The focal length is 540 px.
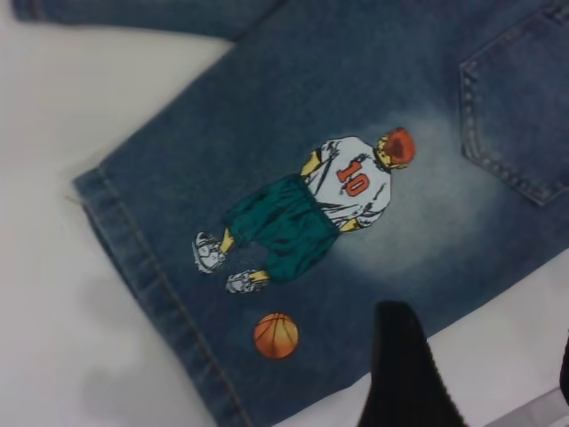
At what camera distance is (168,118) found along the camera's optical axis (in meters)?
0.36

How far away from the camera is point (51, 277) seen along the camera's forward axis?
335 millimetres

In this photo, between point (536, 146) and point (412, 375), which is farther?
point (536, 146)

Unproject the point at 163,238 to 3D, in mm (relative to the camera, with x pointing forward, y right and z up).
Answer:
(348, -81, -12)

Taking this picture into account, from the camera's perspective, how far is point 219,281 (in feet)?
1.16

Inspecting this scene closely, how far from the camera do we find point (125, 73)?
35.8 centimetres

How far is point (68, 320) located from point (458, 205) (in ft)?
0.88

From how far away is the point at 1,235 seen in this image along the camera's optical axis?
1.088 feet

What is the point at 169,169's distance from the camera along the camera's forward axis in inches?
13.93

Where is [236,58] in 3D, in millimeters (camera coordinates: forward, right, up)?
(370, -36, 110)

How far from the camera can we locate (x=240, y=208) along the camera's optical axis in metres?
0.36

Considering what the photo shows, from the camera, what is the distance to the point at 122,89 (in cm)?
35.6

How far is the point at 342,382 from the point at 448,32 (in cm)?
26.0

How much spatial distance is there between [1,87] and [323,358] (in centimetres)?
26.6

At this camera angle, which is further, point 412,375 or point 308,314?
point 308,314

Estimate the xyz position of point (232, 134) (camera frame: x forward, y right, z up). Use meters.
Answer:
(0.363, -0.039, 0.057)

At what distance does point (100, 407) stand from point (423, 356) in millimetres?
286

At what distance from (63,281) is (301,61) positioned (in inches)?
8.31

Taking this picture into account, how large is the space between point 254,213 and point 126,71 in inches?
4.89

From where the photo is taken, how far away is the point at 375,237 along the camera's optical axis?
0.37 m

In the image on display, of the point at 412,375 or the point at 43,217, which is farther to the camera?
the point at 43,217
